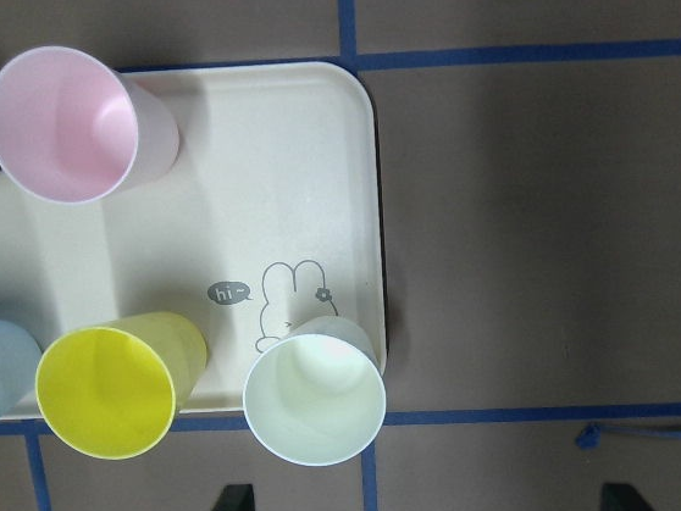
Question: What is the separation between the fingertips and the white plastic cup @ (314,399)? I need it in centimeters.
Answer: ~21.4 centimeters.

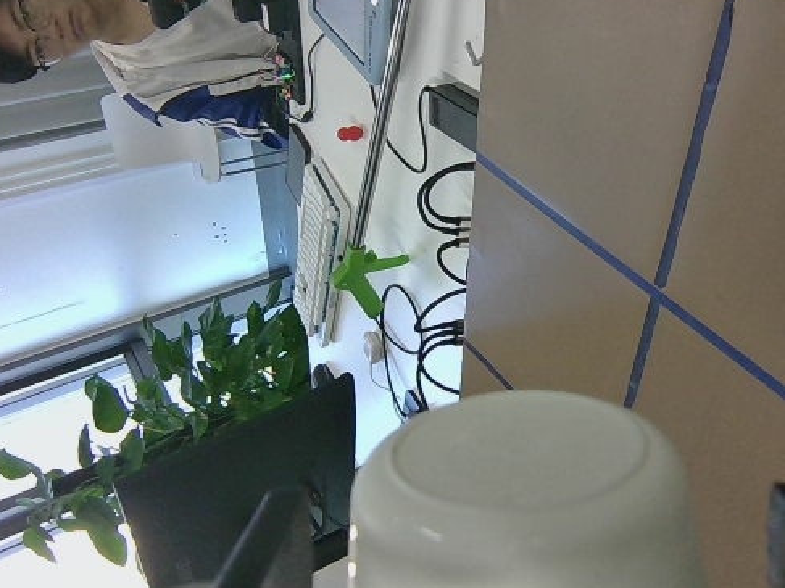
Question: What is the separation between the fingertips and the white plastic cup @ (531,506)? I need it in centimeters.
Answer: ~4.7 centimeters.

